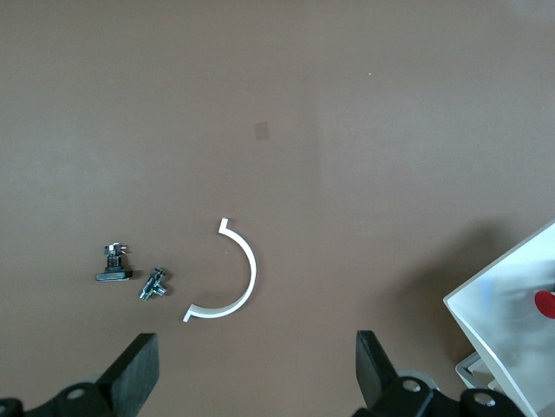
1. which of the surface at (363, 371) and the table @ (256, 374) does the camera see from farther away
My answer is the table @ (256, 374).
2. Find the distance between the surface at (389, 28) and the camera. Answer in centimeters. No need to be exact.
Around 58cm.
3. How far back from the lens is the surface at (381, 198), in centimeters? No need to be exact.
The surface at (381, 198) sits about 60cm away.
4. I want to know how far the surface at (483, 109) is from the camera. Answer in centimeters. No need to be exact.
The depth is 59cm.
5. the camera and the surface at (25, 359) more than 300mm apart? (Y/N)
Y.
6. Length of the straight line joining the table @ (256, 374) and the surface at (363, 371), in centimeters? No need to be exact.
Estimated: 54cm.
